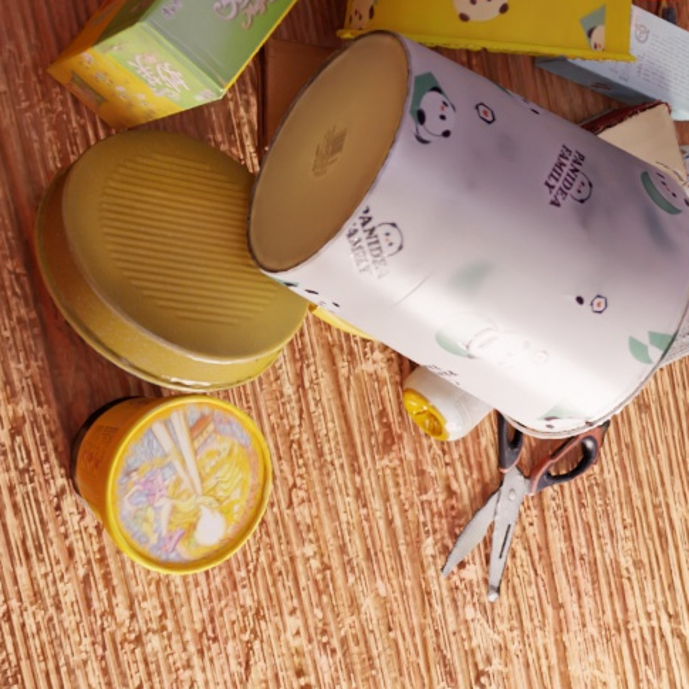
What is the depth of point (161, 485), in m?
0.85
